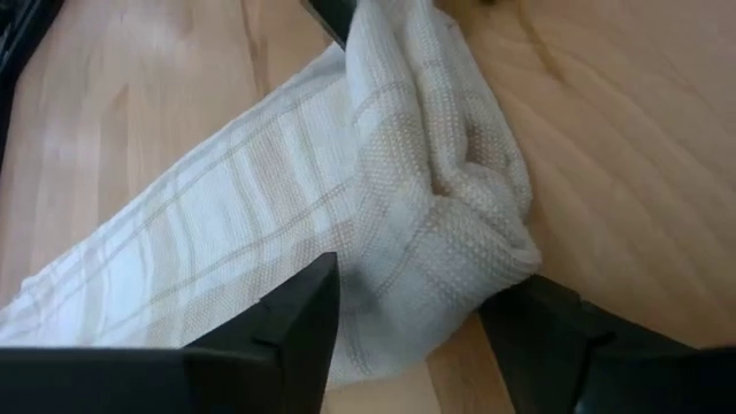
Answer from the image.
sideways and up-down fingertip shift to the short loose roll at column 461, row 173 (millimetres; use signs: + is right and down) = 12, -33
